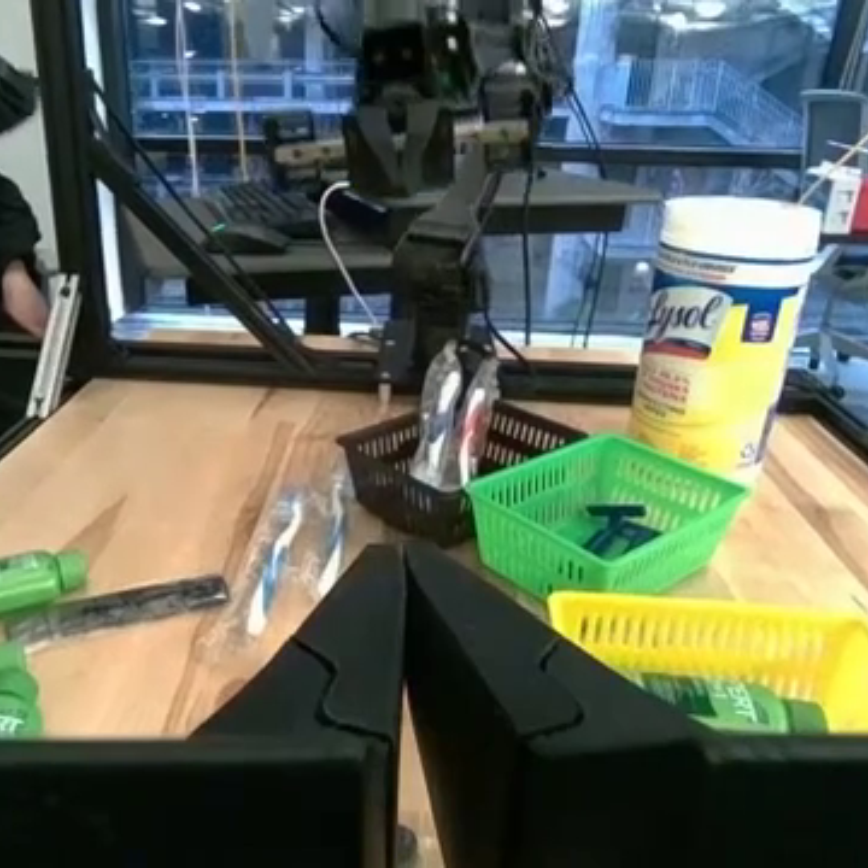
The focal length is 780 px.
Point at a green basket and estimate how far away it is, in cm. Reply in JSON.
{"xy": [575, 473], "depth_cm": 56.3}
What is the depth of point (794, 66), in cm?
325.4
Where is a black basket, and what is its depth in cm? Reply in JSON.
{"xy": [425, 509], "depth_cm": 52.6}
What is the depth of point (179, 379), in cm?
83.3
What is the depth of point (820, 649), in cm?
39.2
